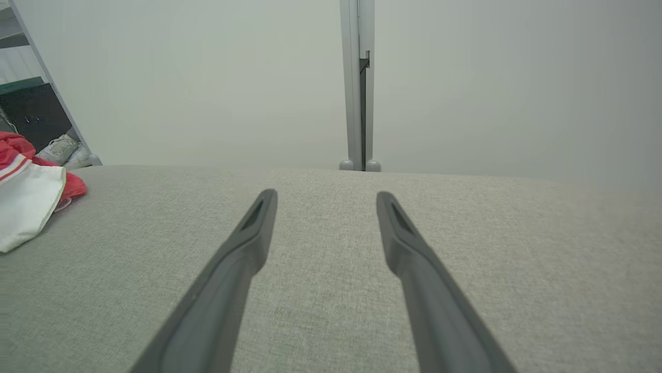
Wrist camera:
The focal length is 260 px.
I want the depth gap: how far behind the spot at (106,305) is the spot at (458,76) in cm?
32 cm
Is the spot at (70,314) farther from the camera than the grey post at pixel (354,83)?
no
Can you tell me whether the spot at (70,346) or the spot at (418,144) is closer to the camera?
the spot at (70,346)
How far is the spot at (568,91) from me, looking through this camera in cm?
47 cm
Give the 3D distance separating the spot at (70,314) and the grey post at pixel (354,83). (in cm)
57 cm
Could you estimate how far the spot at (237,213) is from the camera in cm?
29 cm
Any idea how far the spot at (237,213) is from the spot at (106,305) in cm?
14 cm
